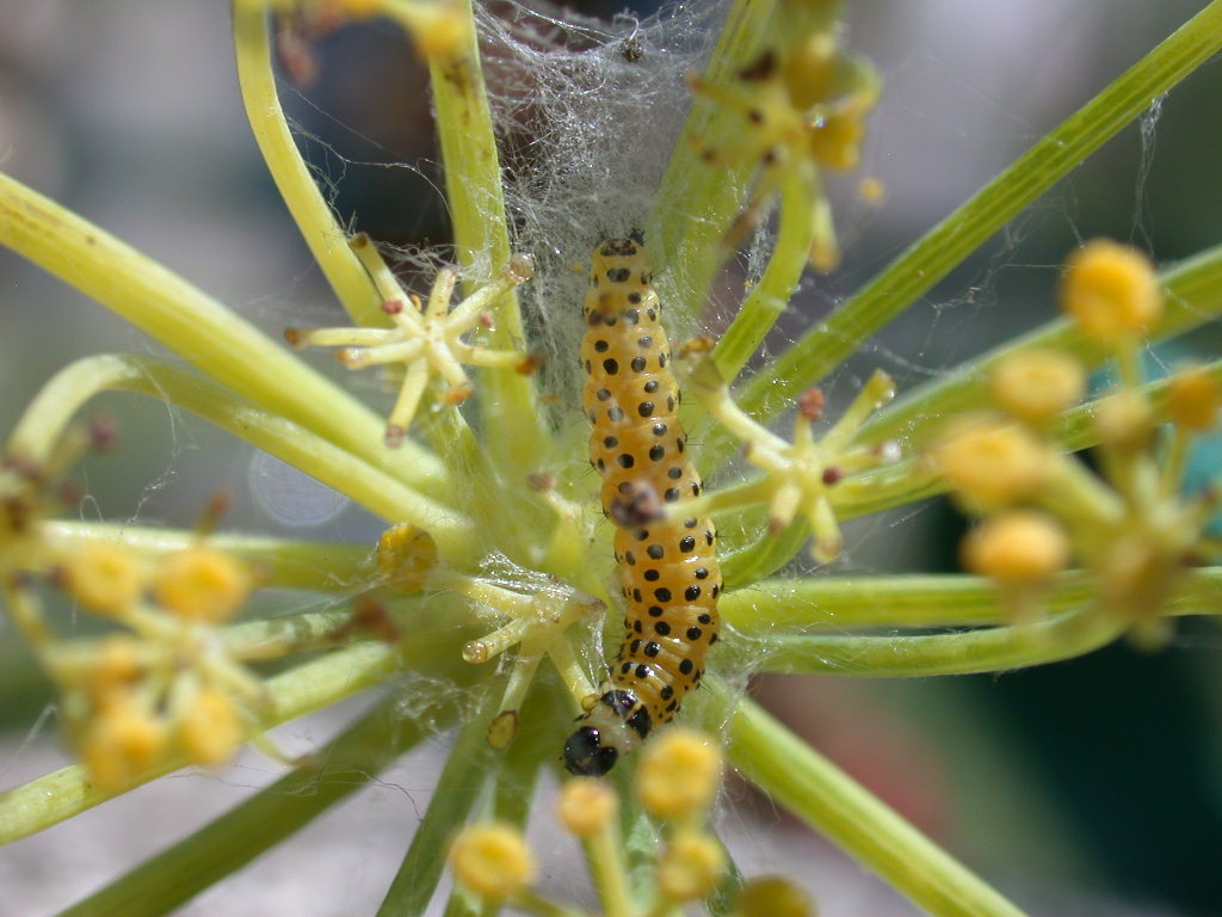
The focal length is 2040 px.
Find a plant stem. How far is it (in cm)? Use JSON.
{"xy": [939, 651], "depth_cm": 6.1}
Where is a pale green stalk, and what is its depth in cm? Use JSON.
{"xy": [246, 428], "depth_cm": 6.2}
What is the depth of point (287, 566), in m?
0.064
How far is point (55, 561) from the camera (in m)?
0.049
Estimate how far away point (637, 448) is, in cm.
6.1
